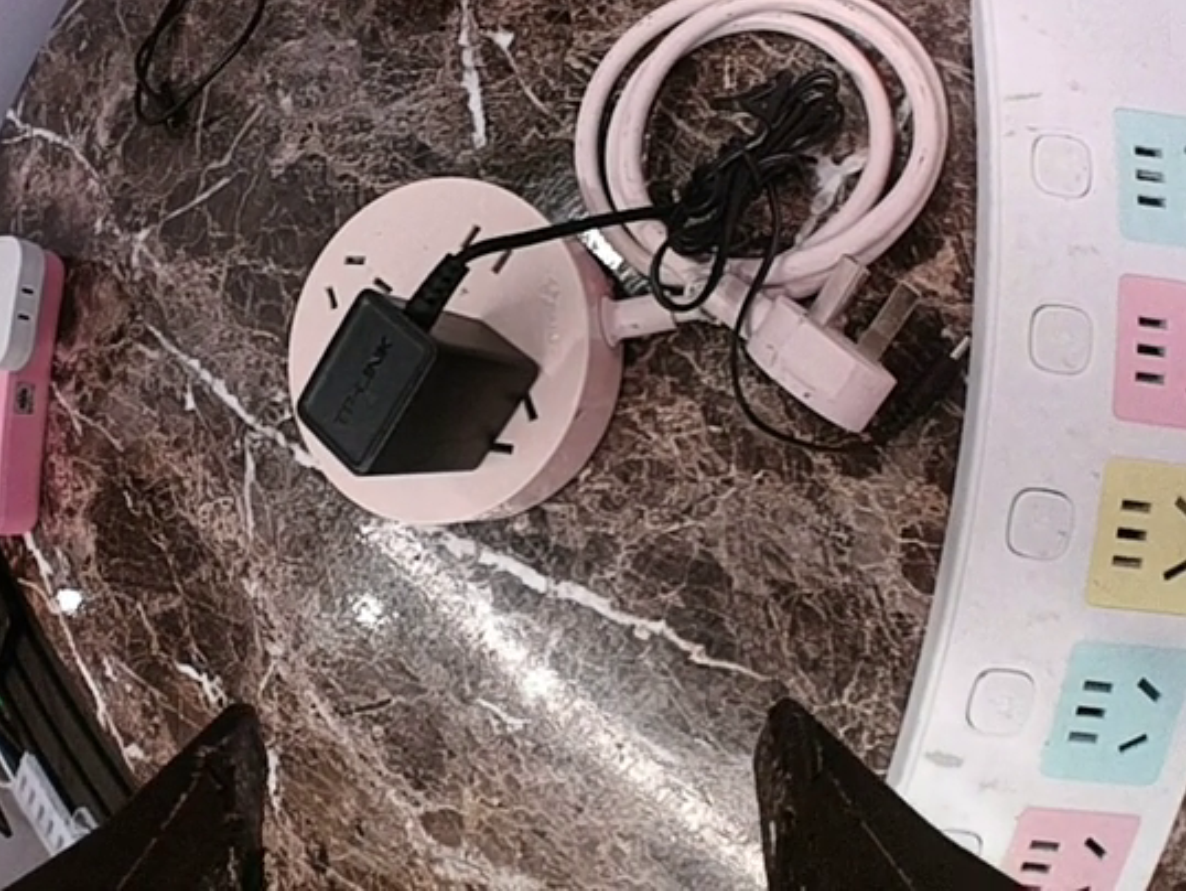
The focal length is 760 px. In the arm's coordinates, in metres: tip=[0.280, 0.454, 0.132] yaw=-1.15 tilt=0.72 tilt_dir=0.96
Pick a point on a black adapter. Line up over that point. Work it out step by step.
Black adapter: at (404, 400)
Where the gripper would land: (688, 608)
Error right in the image ≈ -0.042 m
Error up in the image ≈ 0.054 m
Image right, in the arm's axes = (cos(yaw), sin(yaw)) = (cos(-1.15), sin(-1.15)) = (0.408, -0.913)
Image up, in the arm's axes = (-sin(yaw), cos(yaw)) = (0.913, 0.408)
Move = error right × image right + error up × image up = -0.042 × (0.408, -0.913) + 0.054 × (0.913, 0.408) = (0.032, 0.060) m
New position = tip + move = (0.280, 0.454) + (0.032, 0.060) = (0.312, 0.514) m
Distance to move = √(0.032² + 0.060²) = 0.068 m
Lined up already (within 0.02 m)? 0.068 ≥ 0.02, so no
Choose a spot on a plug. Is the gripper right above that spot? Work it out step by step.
Plug: at (834, 373)
Where the gripper would land: (688, 608)
Error right in the image ≈ 0.043 m
Error up in the image ≈ 0.059 m
Image right, in the arm's axes = (cos(yaw), sin(yaw)) = (cos(-1.15), sin(-1.15)) = (0.408, -0.913)
Image up, in the arm's axes = (-sin(yaw), cos(yaw)) = (0.913, 0.408)
Move = error right × image right + error up × image up = 0.043 × (0.408, -0.913) + 0.059 × (0.913, 0.408) = (0.071, -0.015) m
New position = tip + move = (0.280, 0.454) + (0.071, -0.015) = (0.351, 0.439) m
Distance to move = √(0.071² + (-0.015)²) = 0.073 m
Lined up (within 0.02 m)? 0.073 ≥ 0.02, so no
